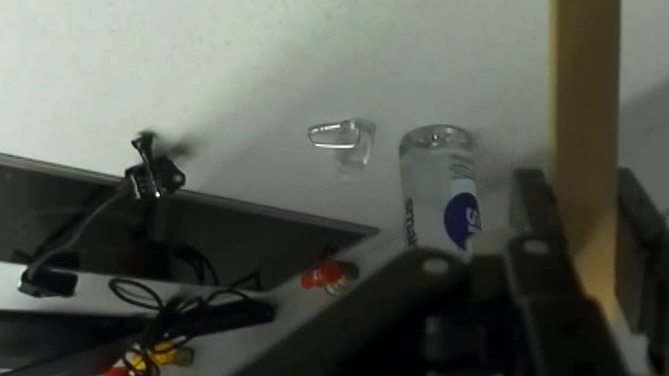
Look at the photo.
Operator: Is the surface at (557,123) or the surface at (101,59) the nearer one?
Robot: The surface at (557,123)
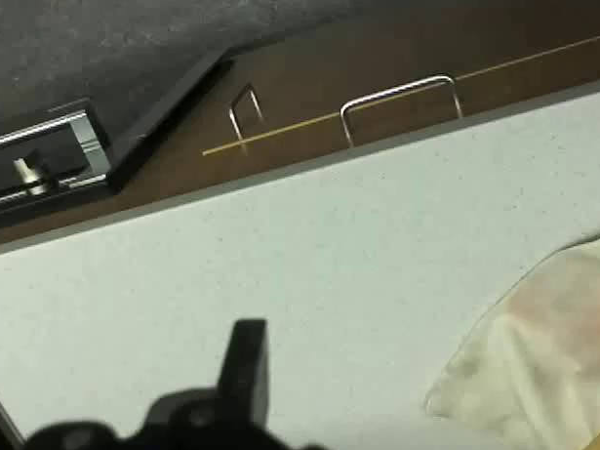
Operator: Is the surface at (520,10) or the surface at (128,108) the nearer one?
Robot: The surface at (520,10)
